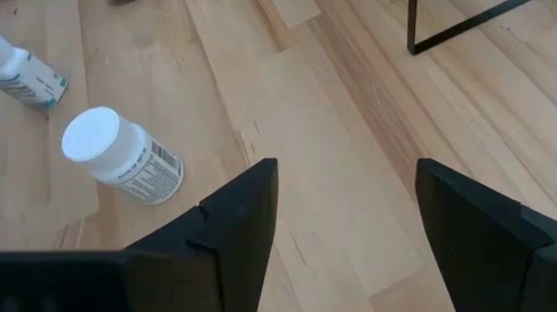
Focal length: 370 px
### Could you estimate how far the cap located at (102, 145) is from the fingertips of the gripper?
About 214mm

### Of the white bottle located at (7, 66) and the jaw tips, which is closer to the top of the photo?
The white bottle located at (7, 66)

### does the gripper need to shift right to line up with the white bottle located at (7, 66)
No

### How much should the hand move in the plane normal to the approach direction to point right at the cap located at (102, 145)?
Left 157mm and down 58mm

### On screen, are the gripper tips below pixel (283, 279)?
No

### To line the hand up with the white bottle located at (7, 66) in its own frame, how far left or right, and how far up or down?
Left 312mm and down 34mm

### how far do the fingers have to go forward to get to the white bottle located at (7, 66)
About 256mm

